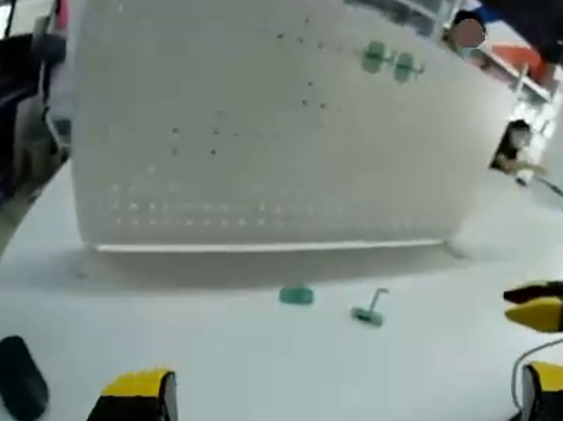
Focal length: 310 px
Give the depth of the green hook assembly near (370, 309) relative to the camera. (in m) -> Its depth is about 0.385 m.
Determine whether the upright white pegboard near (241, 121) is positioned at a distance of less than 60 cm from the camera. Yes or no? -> Yes
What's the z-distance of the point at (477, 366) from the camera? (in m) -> It's 0.309 m away.
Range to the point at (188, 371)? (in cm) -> The depth is 27.2 cm.
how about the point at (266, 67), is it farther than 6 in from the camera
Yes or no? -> Yes
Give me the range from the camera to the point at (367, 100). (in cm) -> It's 38.8 cm away.
